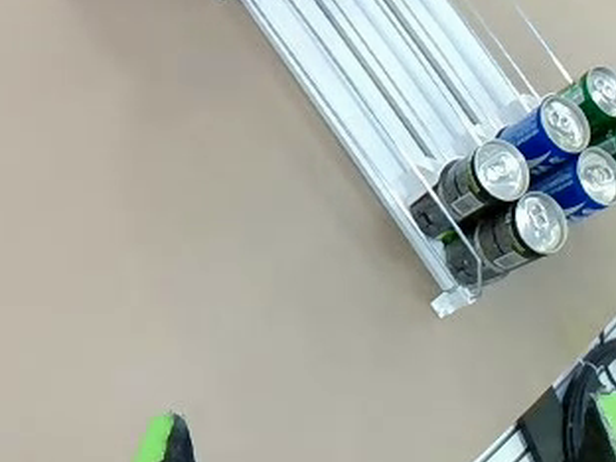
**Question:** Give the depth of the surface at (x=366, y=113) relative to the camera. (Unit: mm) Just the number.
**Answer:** 661

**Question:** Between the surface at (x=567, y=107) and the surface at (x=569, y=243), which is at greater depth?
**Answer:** surface at (x=569, y=243)

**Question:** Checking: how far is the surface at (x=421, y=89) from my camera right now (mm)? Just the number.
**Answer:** 695

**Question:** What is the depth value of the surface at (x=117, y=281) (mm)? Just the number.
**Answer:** 546

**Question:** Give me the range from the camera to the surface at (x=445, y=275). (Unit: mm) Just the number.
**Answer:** 644

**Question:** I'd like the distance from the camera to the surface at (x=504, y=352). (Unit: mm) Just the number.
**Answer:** 650

